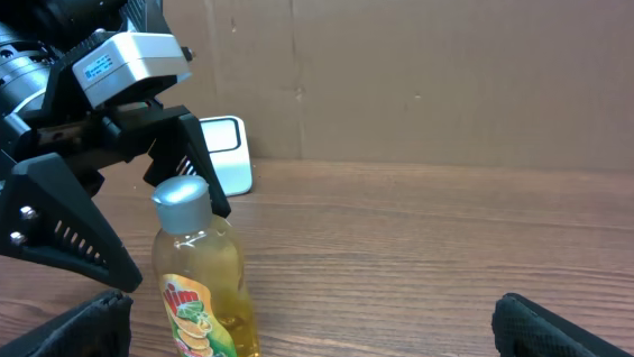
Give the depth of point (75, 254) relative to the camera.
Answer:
19.3 cm
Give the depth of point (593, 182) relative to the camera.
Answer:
52.6 cm
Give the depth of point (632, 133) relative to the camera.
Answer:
52.2 cm
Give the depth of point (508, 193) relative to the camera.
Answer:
50.8 cm
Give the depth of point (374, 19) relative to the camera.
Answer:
53.4 cm
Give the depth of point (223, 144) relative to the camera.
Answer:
54.3 cm
